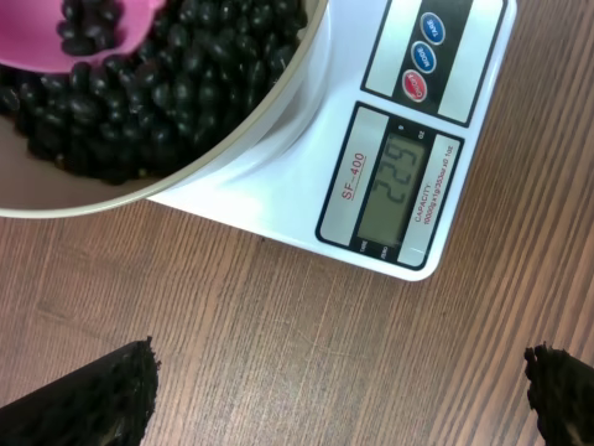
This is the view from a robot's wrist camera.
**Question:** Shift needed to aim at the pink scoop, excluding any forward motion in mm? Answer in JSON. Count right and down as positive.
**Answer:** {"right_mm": -132, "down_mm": -72}

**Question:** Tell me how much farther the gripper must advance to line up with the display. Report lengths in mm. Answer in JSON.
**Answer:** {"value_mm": 101}

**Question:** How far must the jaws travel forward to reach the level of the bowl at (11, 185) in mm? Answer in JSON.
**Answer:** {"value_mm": 48}

